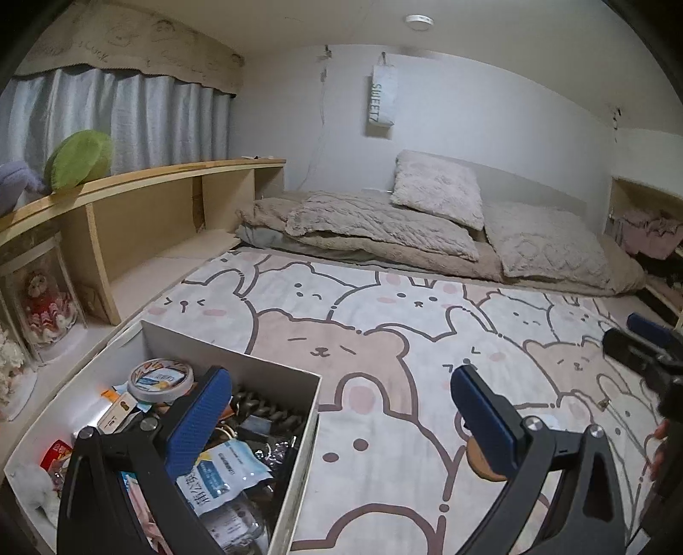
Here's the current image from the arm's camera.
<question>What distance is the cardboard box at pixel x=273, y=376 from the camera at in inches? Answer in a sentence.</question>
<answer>Its depth is about 10.6 in.</answer>
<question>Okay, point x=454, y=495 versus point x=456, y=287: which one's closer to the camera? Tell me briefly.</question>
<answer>Point x=454, y=495, I think.</answer>
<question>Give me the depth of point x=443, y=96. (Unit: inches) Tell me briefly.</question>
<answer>About 35.1 in.</answer>
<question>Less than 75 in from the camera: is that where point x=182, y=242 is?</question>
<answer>yes</answer>
